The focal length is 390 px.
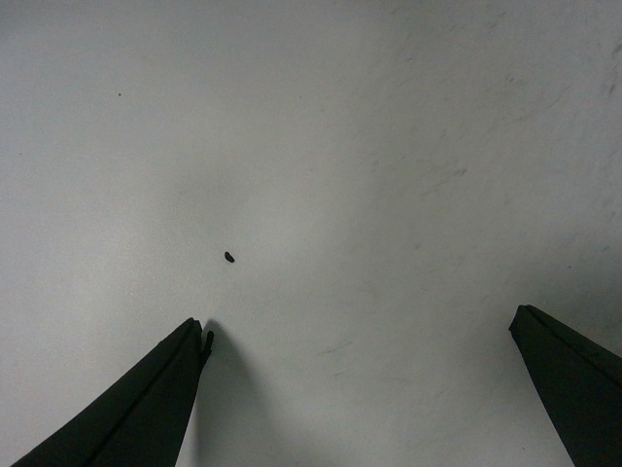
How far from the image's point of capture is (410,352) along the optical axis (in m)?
0.099

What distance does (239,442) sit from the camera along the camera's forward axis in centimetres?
9.7

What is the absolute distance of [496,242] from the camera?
10.1 cm

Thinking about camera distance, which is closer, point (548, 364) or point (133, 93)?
point (548, 364)

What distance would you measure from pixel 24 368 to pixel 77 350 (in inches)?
0.61

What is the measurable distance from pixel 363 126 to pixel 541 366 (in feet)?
0.237

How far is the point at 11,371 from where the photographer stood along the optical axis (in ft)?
0.337

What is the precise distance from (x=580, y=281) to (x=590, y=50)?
0.212ft

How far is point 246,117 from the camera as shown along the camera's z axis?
0.105 metres

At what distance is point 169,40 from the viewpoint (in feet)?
0.354

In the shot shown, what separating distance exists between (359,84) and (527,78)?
47 millimetres

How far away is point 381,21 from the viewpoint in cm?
10.8

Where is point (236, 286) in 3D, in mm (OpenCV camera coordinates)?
(-19, 13, 101)

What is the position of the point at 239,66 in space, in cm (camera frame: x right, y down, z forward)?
(-2.0, -4.7, 10.6)

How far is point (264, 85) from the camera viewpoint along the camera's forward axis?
0.346ft

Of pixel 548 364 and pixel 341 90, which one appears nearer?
pixel 548 364

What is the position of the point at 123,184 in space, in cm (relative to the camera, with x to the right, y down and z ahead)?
(-5.1, -1.5, 10.4)

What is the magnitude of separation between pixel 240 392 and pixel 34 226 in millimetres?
72

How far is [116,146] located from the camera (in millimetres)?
105

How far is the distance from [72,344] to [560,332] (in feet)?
0.391
